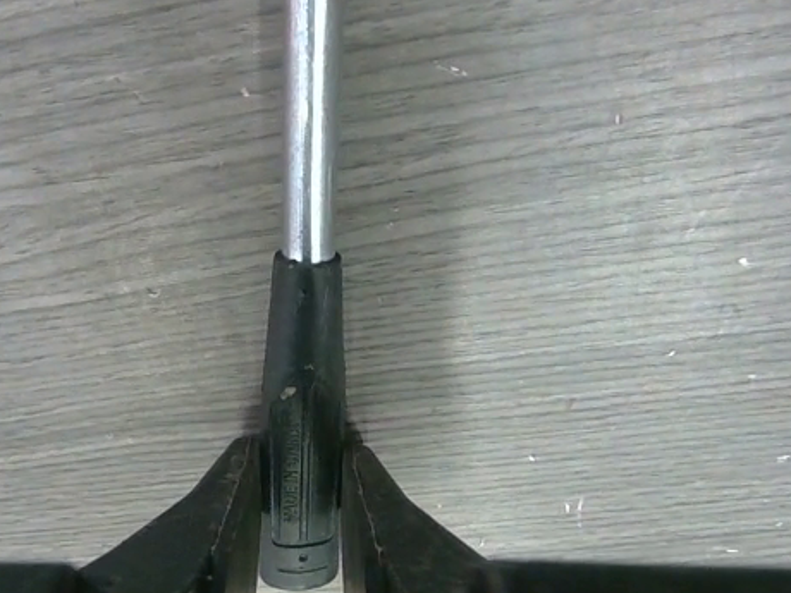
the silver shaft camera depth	11 cm
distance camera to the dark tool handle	13 cm
